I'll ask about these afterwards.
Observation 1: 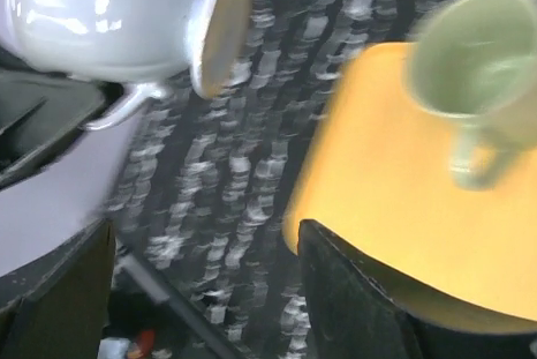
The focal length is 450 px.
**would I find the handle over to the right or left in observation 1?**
left

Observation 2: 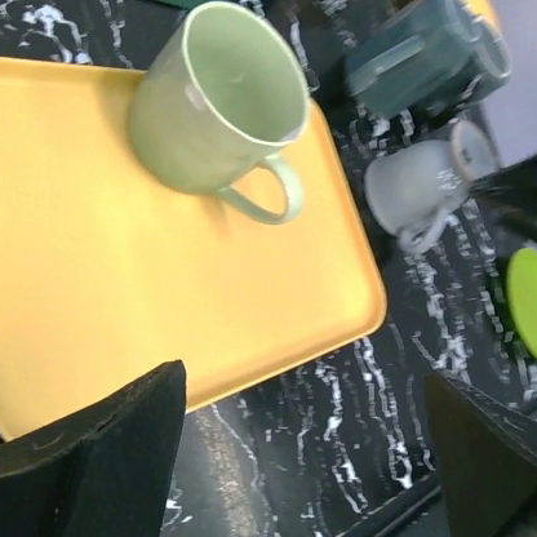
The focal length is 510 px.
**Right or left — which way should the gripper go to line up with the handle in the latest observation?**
right

